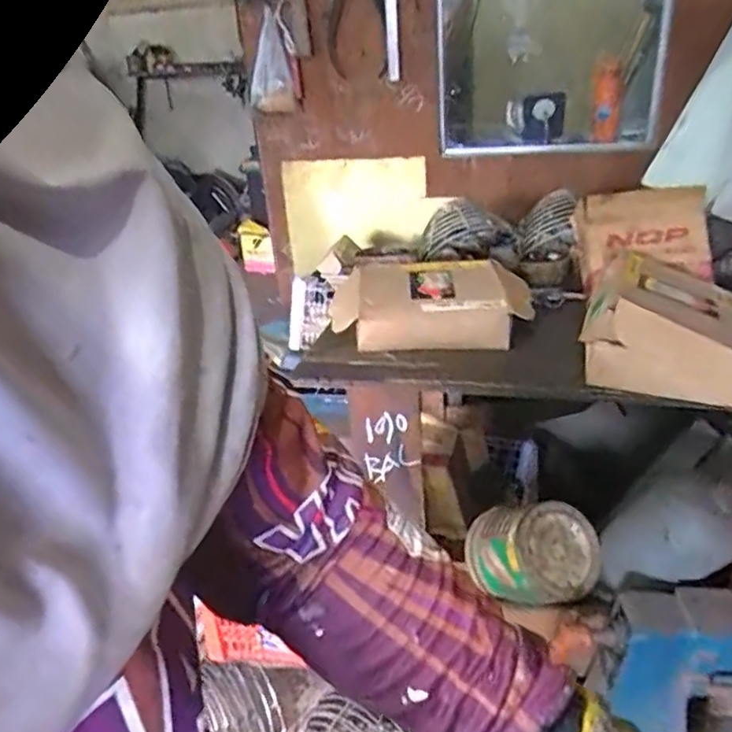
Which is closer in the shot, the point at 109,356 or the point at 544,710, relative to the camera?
the point at 109,356

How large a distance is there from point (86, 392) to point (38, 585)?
0.054 m

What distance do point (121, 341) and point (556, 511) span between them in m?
1.138

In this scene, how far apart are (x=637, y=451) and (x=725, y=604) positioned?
63.3 centimetres

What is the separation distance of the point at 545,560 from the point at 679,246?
61.6 centimetres

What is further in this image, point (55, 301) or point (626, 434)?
point (626, 434)

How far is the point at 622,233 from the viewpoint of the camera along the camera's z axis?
1175 millimetres

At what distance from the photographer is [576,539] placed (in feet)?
3.872

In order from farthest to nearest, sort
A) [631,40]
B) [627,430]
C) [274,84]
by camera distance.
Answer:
[631,40], [274,84], [627,430]

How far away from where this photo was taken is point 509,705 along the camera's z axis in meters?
0.349

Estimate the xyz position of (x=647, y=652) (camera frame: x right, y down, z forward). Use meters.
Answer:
(0.457, 0.464, 1.038)

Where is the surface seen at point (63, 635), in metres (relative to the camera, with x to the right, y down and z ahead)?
(-0.079, 0.070, 0.166)

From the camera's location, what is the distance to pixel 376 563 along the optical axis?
35.4 centimetres

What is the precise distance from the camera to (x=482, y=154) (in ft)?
6.123

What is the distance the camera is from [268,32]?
1701mm

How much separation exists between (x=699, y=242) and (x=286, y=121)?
1.271 metres

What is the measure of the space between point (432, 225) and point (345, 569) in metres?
1.226

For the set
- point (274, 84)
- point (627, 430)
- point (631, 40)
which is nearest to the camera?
point (627, 430)

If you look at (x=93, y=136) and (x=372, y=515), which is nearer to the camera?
(x=93, y=136)

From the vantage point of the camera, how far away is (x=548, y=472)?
177.4 cm

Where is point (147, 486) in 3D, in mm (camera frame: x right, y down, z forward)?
(-66, 36, 191)

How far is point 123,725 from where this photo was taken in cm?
21.3

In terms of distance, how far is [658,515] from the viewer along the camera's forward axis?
1.058 metres
